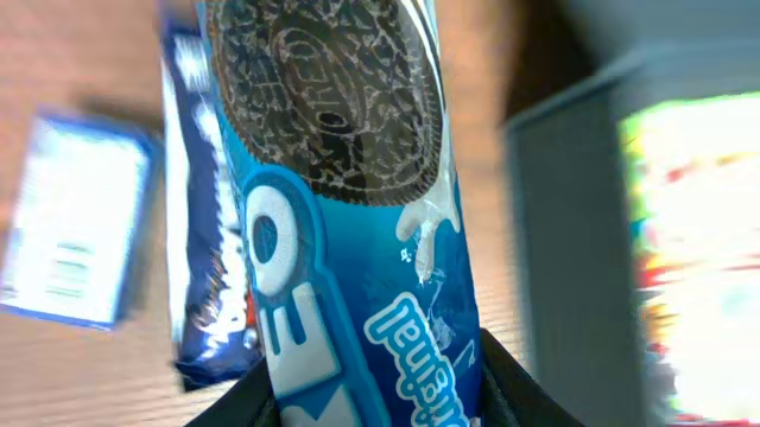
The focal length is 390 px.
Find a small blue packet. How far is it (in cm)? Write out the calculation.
Position in the image: (215, 336)
Opposite edges: (162, 28), (222, 379)
Apparent size = √((222 - 162)² + (379 - 28)²) = 356 px
Actual size ≈ 13.7 cm
Depth = focal length · actual size / apparent size = 390 · 13.7 / 356 = 15.0 cm
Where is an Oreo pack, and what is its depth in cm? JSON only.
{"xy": [334, 113], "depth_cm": 6.3}
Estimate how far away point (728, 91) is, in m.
0.16
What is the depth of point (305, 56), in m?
0.06
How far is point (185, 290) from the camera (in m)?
0.15
